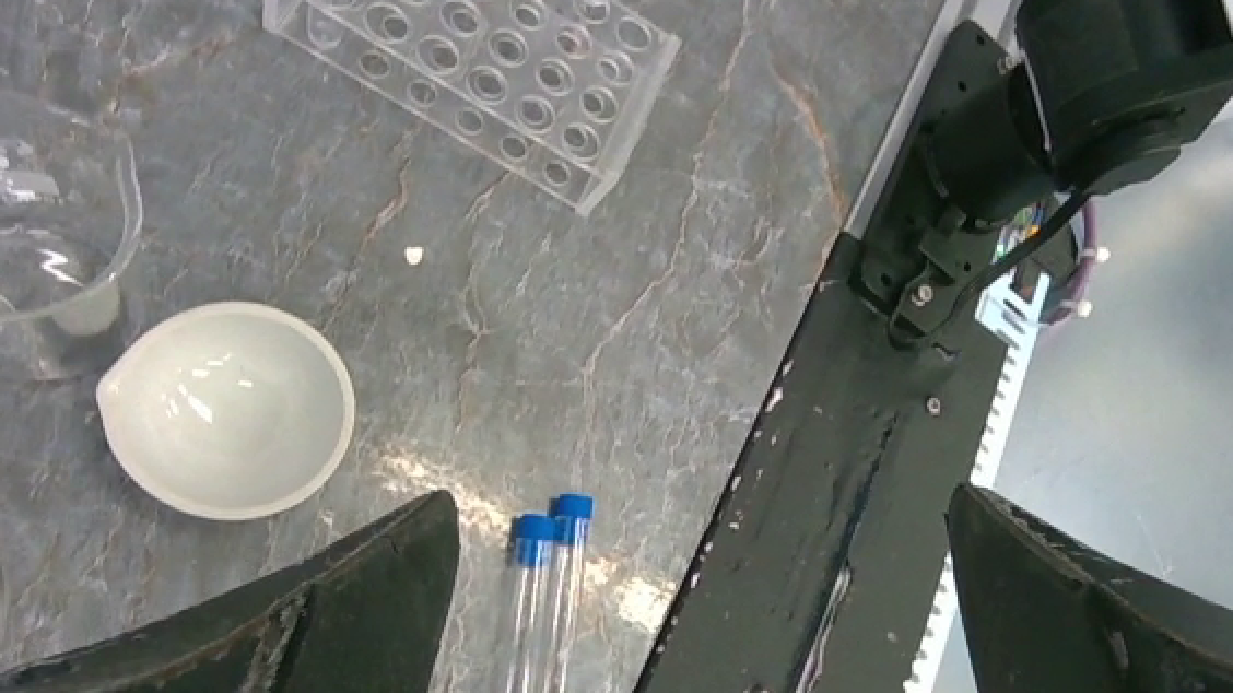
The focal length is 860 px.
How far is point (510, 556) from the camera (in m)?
0.304
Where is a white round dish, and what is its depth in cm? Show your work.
Location: (226, 409)
Edge pixels: (148, 494), (314, 328)
Size in the image = √((314 - 148)² + (494 - 328)²) = 235 px
Actual size ≈ 6.5 cm
Depth = focal length × actual size / size in the image = 860 × 6.5 / 235 = 23.8 cm
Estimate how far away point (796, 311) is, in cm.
39.0
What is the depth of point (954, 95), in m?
0.462
